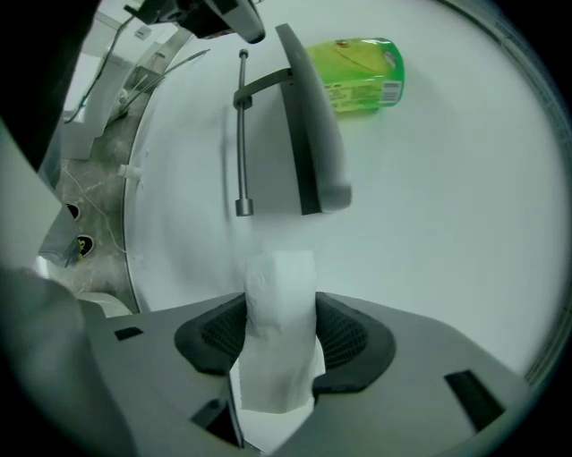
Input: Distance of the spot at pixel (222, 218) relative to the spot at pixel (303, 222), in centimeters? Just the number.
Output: 14.0
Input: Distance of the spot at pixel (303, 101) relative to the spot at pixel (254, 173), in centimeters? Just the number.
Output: 13.4
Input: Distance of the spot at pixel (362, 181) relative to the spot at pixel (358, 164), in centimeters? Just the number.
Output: 2.4
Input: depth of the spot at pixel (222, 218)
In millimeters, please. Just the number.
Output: 220
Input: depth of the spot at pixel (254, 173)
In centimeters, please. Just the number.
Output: 19.5
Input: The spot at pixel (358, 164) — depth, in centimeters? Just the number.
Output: 14.8
